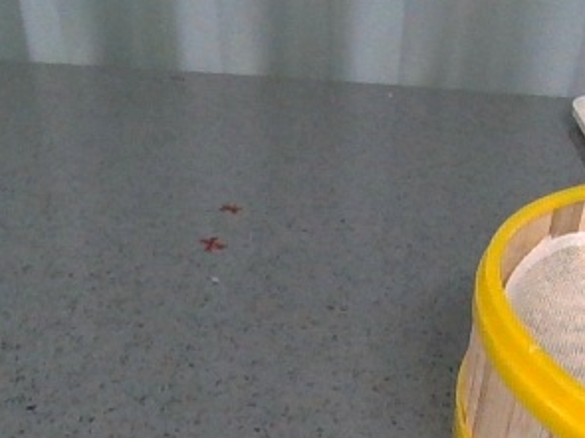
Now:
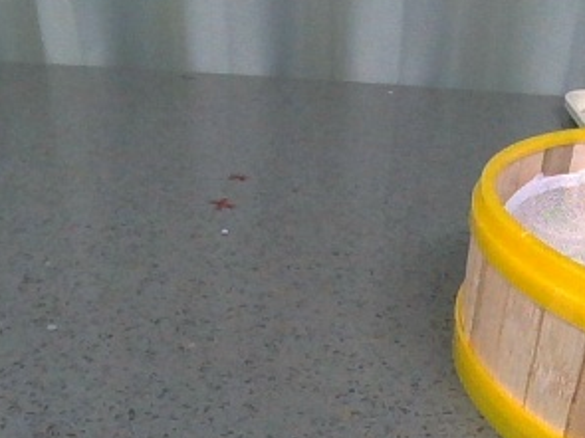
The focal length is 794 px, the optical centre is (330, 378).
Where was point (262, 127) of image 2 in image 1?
[256, 142]
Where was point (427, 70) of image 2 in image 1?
[428, 66]
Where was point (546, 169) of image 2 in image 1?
[554, 229]
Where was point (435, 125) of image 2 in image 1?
[436, 137]
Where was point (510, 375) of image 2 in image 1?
out of view
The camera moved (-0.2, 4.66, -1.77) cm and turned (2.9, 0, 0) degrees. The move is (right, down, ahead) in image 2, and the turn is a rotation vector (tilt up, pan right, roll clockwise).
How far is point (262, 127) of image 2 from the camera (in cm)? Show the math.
In image 1: (256, 142)
Lens distortion: small
Corrected for the turn = (256, 142) rotated by (-2.9, 0, 0) degrees = (257, 185)
Disparity in y = 185 - 127 = 58 px
Pixels from centre = 185 - 378 = -193 px
Depth = (focal length * move down - pixels from centre * move ahead) / disparity = (794 * 4.66 - (-193) * (-1.77)) / 58 = (3700.04 - 341.61) / 58 = 3358.43 / 58 = 57.9 cm
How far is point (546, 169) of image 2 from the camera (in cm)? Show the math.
In image 1: (554, 229)
Lens distortion: small
Corrected for the turn = (554, 229) rotated by (-2.9, 0, 0) degrees = (552, 270)
Disparity in y = 270 - 169 = 101 px
Pixels from centre = 270 - 378 = -108 px
Depth = (focal length * move down - pixels from centre * move ahead) / disparity = (794 * 4.66 - (-108) * (-1.77)) / 101 = (3700.04 - 191.16) / 101 = 3508.88 / 101 = 34.7 cm
